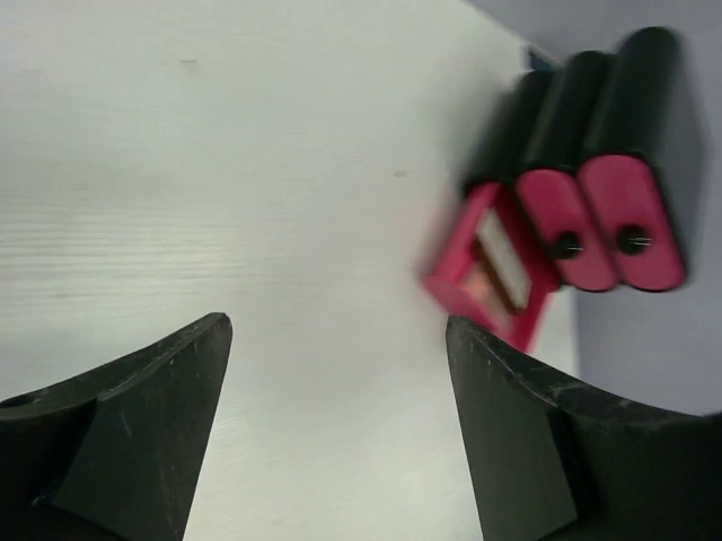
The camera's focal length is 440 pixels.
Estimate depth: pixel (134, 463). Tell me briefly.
Estimated at 8.7 centimetres.
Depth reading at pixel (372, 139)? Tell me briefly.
Close to 39.6 centimetres.
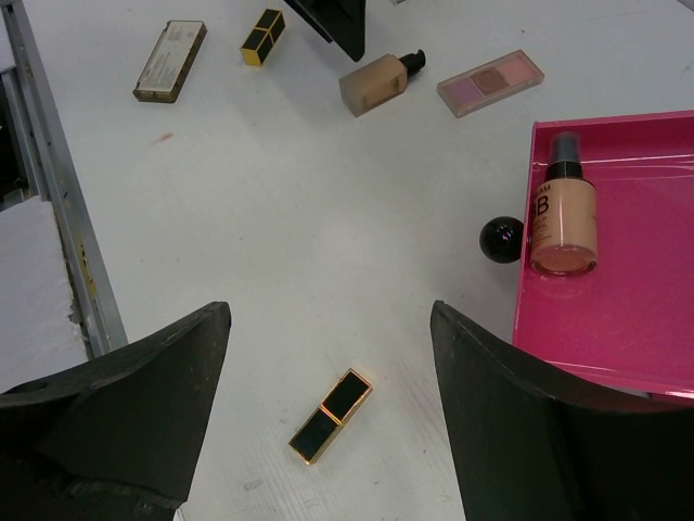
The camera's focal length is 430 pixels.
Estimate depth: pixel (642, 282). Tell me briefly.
Estimated at 24.9 centimetres.
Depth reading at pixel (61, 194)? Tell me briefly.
Close to 47.2 centimetres.
